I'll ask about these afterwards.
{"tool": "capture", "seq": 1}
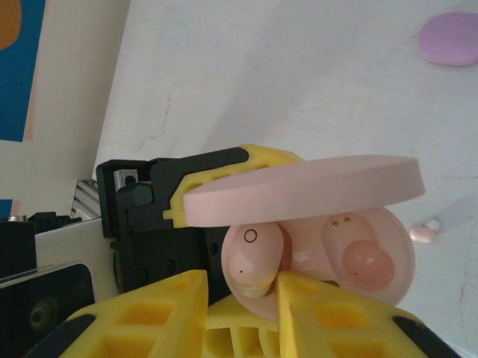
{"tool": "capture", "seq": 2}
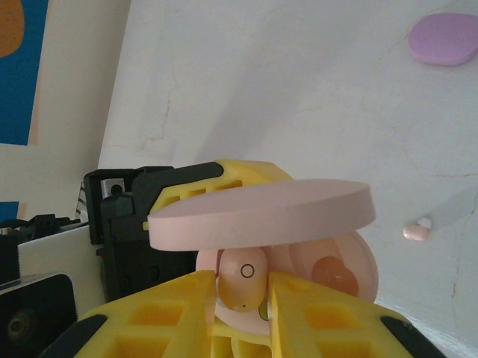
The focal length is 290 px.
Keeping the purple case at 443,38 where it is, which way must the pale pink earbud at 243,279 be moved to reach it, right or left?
right
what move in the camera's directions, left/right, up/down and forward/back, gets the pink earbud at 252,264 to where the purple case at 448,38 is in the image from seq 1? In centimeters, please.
right 19.0 centimetres, up 15.4 centimetres, forward 18.2 centimetres
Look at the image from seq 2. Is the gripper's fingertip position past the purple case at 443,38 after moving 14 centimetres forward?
no
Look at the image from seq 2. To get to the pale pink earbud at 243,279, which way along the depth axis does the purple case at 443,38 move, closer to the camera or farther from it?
closer
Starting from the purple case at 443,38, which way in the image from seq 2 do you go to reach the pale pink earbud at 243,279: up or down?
down
